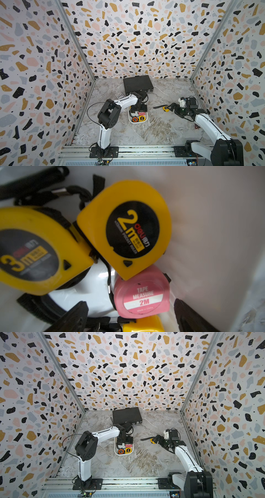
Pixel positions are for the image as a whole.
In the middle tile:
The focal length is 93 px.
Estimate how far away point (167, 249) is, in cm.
10.3
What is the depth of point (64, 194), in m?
0.07
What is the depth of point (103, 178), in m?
0.07
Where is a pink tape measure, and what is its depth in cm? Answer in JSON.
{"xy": [142, 295], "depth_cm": 9.1}
